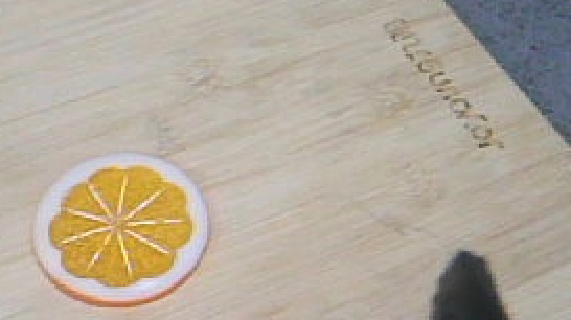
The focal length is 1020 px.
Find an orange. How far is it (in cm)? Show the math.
Pixel: (120, 224)
Opposite edges: (36, 229), (208, 229)
Size in the image = 208 − 36 = 172 px
Real size ≈ 5.5 cm
Depth = focal length × real size / size in the image = 1020 × 5.5 / 172 = 32.6 cm
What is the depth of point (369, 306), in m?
0.322
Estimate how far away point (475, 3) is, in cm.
42.6
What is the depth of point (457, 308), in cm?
11.1
